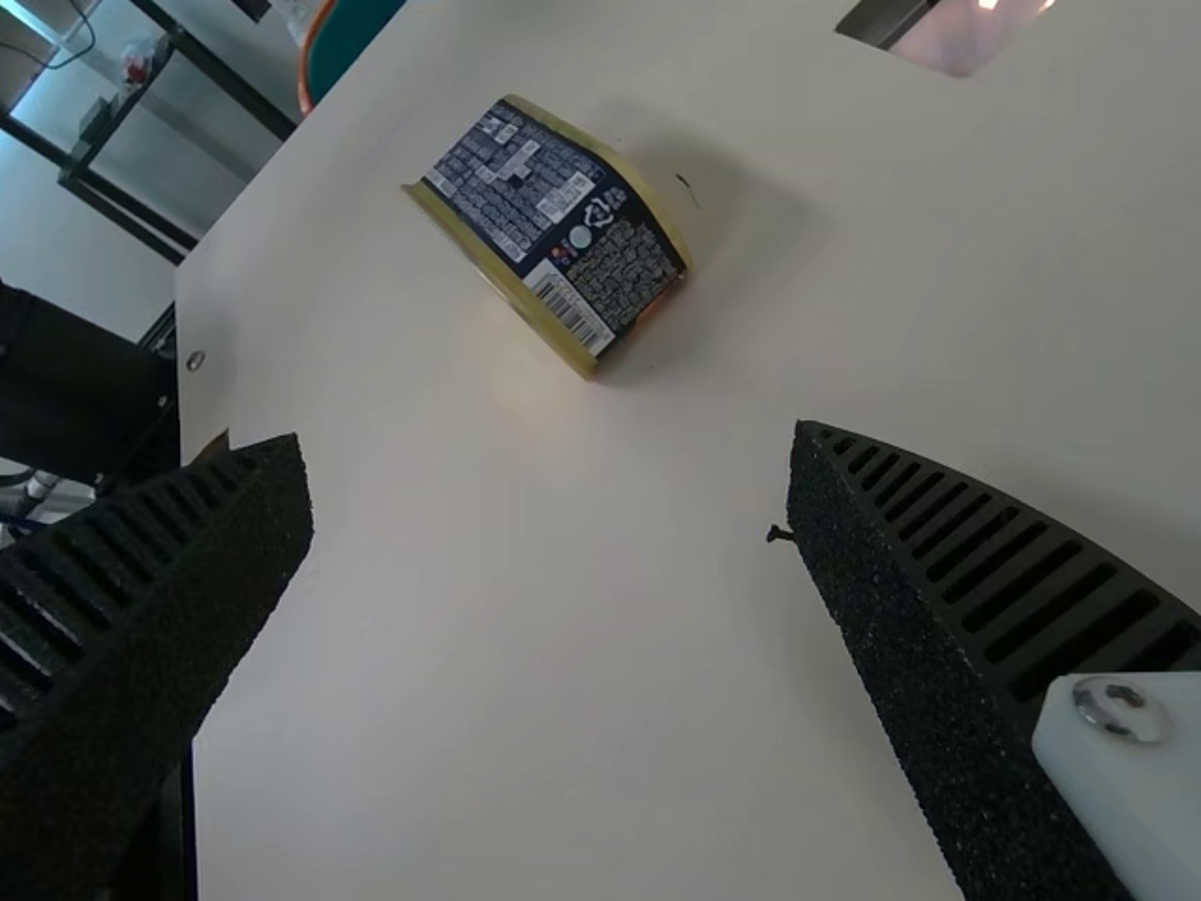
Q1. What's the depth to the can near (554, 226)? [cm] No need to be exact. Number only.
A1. 21

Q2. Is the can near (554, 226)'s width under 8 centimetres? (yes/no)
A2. Yes.

